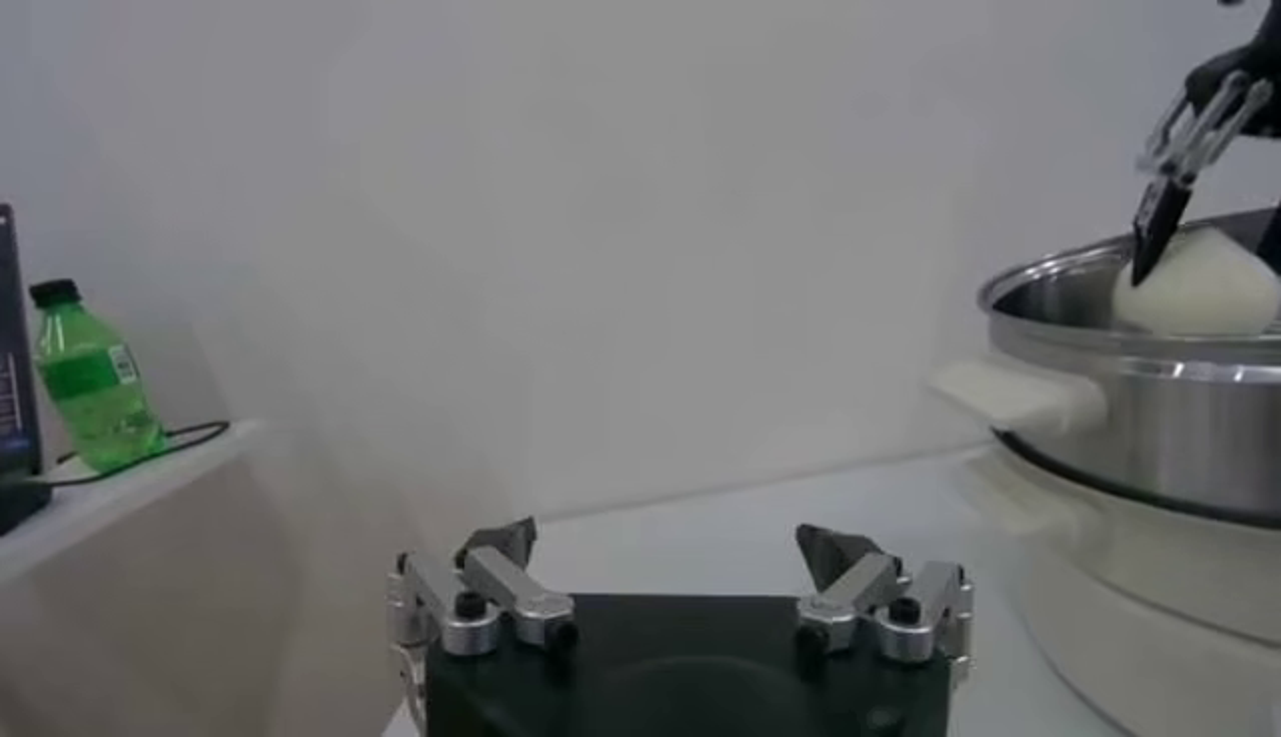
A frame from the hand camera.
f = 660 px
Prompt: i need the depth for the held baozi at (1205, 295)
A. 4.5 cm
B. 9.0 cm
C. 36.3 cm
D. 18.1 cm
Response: C

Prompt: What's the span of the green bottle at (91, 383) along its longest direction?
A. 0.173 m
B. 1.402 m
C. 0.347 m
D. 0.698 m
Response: A

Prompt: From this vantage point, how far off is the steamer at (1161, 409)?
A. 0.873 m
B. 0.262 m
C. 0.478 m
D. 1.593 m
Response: B

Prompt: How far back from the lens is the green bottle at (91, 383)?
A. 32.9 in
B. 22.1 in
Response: B

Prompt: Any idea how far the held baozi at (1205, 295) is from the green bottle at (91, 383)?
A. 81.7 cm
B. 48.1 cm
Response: A

